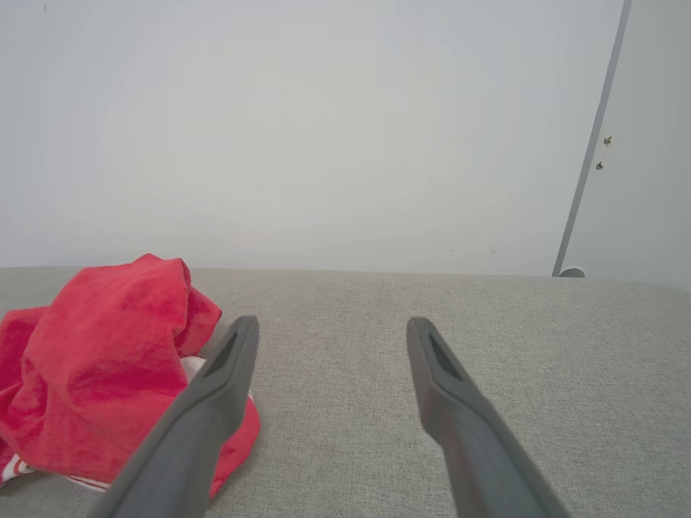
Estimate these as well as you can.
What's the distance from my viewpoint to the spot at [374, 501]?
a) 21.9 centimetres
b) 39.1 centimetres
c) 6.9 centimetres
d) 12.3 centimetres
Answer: a
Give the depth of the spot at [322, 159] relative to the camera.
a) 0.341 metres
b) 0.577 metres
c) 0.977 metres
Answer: b
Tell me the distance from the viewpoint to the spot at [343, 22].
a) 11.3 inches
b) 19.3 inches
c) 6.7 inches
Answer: b
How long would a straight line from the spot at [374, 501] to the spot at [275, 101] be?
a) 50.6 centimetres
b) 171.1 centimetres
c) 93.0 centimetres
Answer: a
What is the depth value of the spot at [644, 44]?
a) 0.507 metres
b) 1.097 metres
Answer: a
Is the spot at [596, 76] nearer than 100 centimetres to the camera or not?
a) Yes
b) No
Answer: a
